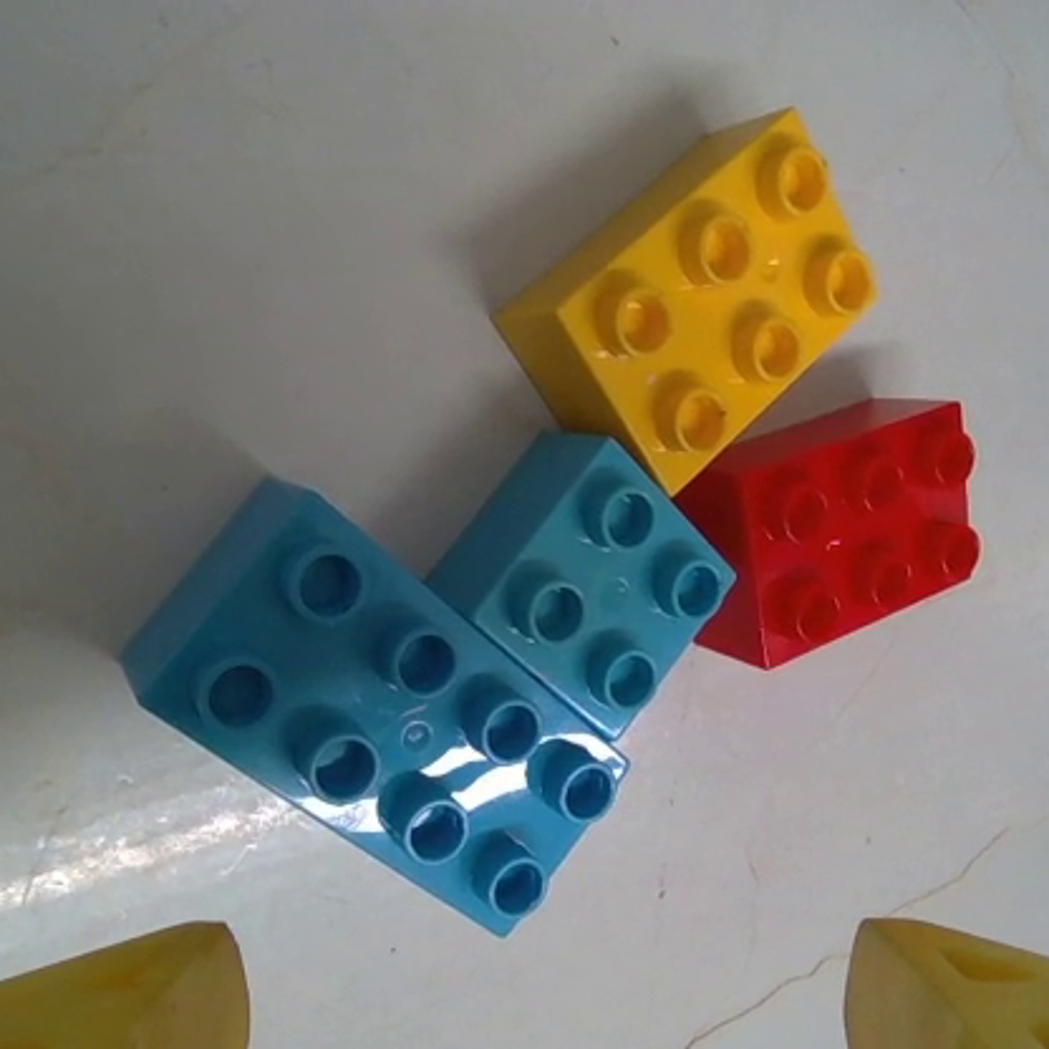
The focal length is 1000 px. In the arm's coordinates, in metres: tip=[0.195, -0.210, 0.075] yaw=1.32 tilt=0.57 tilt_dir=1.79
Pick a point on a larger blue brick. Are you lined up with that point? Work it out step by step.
Larger blue brick: pixel (301, 654)
Spot straight below the gripper: (386, 822)
Error right in the image ≈ -0.009 m
Error up in the image ≈ 0.023 m
Image right, in the arm's axes = (cos(yaw), sin(yaw)) = (cos(1.32), sin(1.32)) = (0.248, 0.969)
Image up, in the arm's axes = (-sin(yaw), cos(yaw)) = (-0.969, 0.248)
Move = error right × image right + error up × image up = -0.009 × (0.248, 0.969) + 0.023 × (-0.969, 0.248) = (-0.025, -0.003) m
Target = tip + move = (0.195, -0.210) + (-0.025, -0.003) = (0.170, -0.213) m
Distance to move = √((-0.025)² + (-0.003)²) = 0.025 m
Lined up (within 0.02 m)? 0.025 ≥ 0.02, so no
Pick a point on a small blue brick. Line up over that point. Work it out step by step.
Small blue brick: pixel (581, 568)
Spot straight below the gripper: (386, 822)
Error right in the image ≈ 0.030 m
Error up in the image ≈ 0.030 m
Image right, in the arm's axes = (cos(yaw), sin(yaw)) = (cos(1.32), sin(1.32)) = (0.248, 0.969)
Image up, in the arm's axes = (-sin(yaw), cos(yaw)) = (-0.969, 0.248)
Move = error right × image right + error up × image up = 0.030 × (0.248, 0.969) + 0.030 × (-0.969, 0.248) = (-0.022, 0.037) m
Target = tip + move = (0.195, -0.210) + (-0.022, 0.037) = (0.173, -0.173) m
Distance to move = √((-0.022)² + 0.037²) = 0.043 m
Lined up already (within 0.02 m)? 0.043 ≥ 0.02, so no
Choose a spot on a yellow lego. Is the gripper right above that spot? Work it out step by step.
Yellow lego: pixel (687, 313)
Spot straight below the gripper: (386, 822)
Error right in the image ≈ 0.047 m
Error up in the image ≈ 0.065 m
Image right, in the arm's axes = (cos(yaw), sin(yaw)) = (cos(1.32), sin(1.32)) = (0.248, 0.969)
Image up, in the arm's axes = (-sin(yaw), cos(yaw)) = (-0.969, 0.248)
Move = error right × image right + error up × image up = 0.047 × (0.248, 0.969) + 0.065 × (-0.969, 0.248) = (-0.051, 0.062) m
Target = tip + move = (0.195, -0.210) + (-0.051, 0.062) = (0.144, -0.148) m
Distance to move = √((-0.051)² + 0.062²) = 0.080 m
Lined up (within 0.02 m)? 0.080 ≥ 0.02, so no
